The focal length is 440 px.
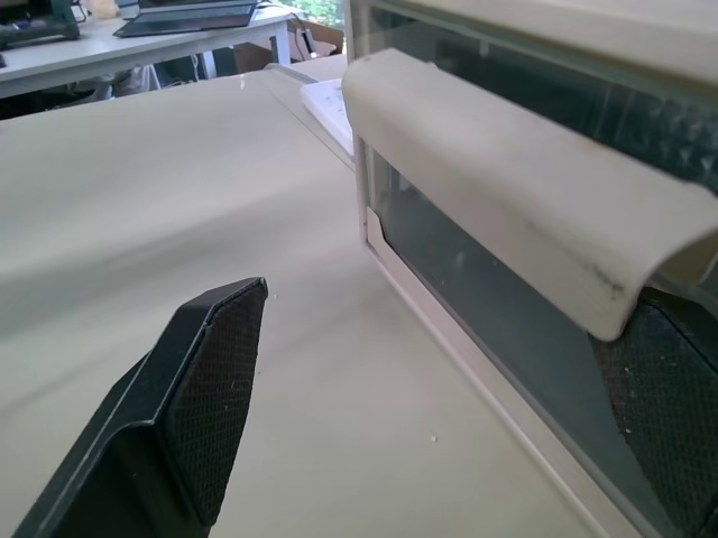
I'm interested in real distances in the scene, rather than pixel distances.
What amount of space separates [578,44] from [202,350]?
106 millimetres

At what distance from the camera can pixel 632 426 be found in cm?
7.7

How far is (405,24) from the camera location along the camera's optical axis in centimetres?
17.6

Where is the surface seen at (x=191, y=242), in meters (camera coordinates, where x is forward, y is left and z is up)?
(0.364, 0.134, 0.021)

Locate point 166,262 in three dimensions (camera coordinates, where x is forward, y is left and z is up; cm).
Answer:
(34.5, 14.6, 0.5)

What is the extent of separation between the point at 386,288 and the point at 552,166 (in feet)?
0.71

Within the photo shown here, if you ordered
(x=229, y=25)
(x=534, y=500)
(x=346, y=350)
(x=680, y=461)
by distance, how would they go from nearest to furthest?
(x=680, y=461)
(x=534, y=500)
(x=346, y=350)
(x=229, y=25)

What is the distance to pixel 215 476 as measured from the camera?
0.07 m

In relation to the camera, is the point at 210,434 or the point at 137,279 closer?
the point at 210,434

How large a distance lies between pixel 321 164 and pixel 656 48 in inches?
15.30

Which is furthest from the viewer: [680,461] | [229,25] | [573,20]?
[229,25]

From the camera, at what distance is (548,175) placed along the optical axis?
0.10m

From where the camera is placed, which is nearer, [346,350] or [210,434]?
[210,434]

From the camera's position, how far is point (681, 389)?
66 mm

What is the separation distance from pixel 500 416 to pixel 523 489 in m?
0.04

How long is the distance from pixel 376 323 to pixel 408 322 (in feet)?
0.07

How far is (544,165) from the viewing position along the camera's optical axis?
0.329 ft

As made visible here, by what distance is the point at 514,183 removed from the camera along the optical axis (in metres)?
0.10

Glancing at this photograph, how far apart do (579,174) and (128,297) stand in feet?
1.01

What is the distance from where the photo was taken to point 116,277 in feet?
1.10

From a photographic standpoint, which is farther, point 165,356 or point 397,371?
point 397,371

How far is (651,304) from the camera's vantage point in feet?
0.24

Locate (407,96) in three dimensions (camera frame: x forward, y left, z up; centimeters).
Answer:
(13.7, -1.7, 5.3)
